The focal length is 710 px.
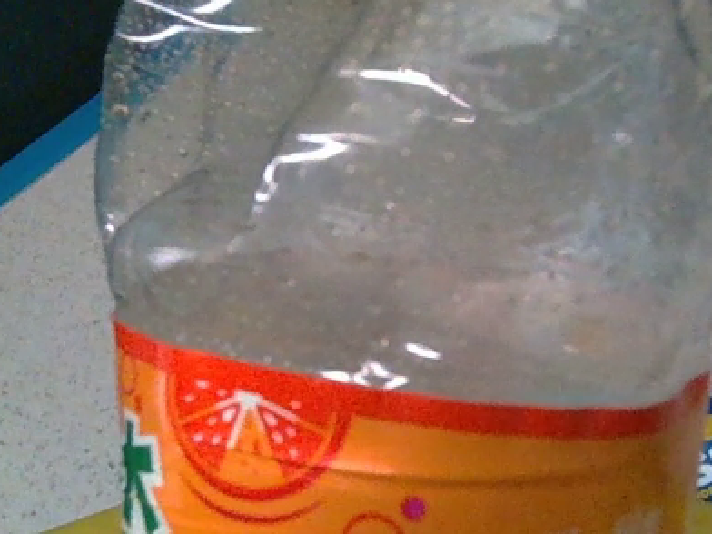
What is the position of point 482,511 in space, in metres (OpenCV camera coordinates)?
(0.008, 0.016, 0.046)

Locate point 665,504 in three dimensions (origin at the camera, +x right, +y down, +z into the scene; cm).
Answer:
(2.3, 1.8, 5.1)

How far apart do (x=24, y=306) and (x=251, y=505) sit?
56.7cm

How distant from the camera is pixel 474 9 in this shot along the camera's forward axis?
0.213ft

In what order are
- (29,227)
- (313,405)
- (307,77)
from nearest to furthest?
(313,405) < (307,77) < (29,227)

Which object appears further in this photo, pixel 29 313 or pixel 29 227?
pixel 29 227

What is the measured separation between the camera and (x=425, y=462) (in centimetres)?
4.6

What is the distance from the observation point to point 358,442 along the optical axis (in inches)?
1.84

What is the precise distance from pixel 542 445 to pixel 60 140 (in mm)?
743

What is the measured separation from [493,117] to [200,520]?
0.131ft

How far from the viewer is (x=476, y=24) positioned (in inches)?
2.53

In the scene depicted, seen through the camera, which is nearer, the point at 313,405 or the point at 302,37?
the point at 313,405

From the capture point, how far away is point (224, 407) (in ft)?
0.162

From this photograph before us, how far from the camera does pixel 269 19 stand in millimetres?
71

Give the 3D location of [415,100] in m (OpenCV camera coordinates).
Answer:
(0.005, -0.015, 0.064)

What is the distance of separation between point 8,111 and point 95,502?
1.425 ft

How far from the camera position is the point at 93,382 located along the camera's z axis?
1.599ft

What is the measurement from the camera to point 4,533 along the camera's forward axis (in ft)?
1.431

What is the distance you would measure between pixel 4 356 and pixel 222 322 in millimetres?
539

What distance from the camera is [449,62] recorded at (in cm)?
6.4

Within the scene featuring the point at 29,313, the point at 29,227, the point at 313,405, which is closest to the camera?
the point at 313,405

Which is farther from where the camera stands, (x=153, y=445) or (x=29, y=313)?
(x=29, y=313)
